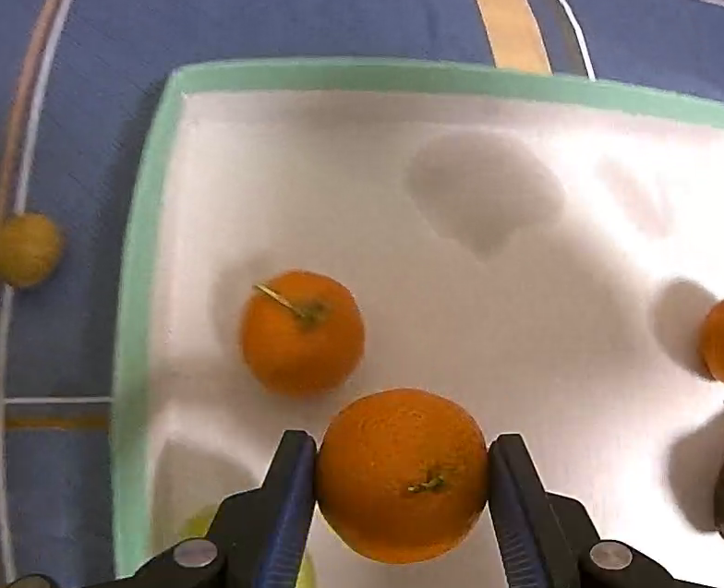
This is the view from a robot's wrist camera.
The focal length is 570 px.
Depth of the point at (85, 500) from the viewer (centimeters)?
It's 15.5 centimeters away.

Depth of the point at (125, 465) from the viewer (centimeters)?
It's 13.5 centimeters away.

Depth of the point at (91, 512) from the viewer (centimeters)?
It's 15.4 centimeters away.

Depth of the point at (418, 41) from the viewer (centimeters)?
It's 21.8 centimeters away.

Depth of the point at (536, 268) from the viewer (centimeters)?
It's 19.3 centimeters away.

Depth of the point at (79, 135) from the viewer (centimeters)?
It's 19.6 centimeters away.

